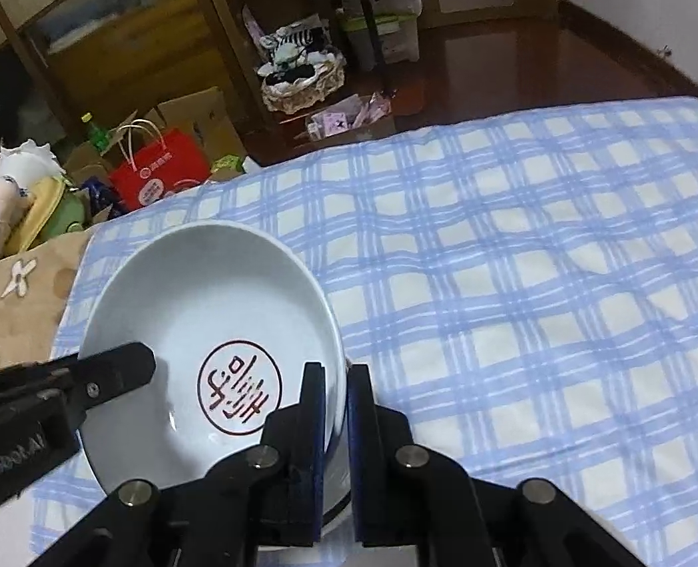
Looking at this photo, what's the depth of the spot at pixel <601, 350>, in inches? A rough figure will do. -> 9 in
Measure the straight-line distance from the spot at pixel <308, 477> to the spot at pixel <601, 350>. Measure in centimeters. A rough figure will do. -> 25 cm
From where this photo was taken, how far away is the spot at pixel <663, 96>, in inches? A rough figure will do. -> 43 in
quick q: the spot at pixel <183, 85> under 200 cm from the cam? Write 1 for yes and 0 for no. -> 1
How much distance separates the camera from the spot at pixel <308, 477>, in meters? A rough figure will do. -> 0.07 m
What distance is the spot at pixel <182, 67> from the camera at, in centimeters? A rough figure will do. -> 116 cm
